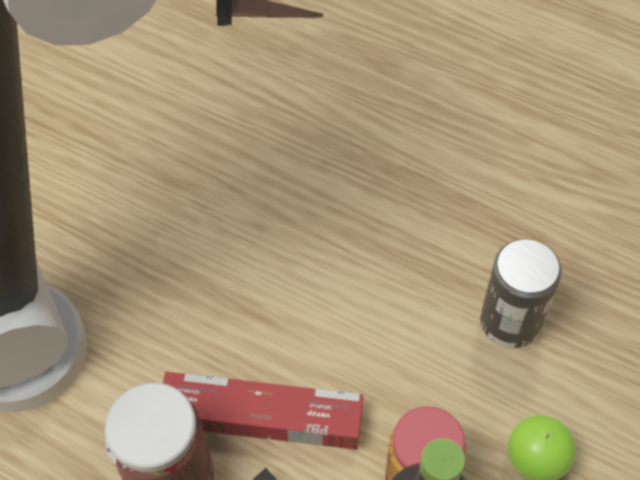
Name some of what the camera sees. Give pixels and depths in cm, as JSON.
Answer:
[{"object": "can", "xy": [520, 292], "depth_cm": 100.9}]

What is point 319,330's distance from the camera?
1.124m

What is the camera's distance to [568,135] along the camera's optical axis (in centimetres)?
125.4

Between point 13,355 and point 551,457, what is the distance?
0.519 m

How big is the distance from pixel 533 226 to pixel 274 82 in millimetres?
366

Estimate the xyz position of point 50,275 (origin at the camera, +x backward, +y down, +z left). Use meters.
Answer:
(-1.163, 0.039, 0.298)

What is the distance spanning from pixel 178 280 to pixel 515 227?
383mm

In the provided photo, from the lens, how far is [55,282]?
45.59 inches

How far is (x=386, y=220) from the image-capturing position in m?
1.195

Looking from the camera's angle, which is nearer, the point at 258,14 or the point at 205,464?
the point at 258,14

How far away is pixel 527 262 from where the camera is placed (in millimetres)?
1024

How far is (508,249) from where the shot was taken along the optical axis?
103.2 cm

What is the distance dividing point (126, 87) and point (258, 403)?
47.0 cm

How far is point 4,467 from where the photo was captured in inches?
41.30

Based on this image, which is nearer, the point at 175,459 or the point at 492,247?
the point at 175,459

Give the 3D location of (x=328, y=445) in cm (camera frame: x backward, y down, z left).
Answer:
(-105.3, 20.6, -0.9)

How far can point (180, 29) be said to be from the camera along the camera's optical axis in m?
1.348

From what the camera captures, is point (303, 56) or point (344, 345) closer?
point (344, 345)
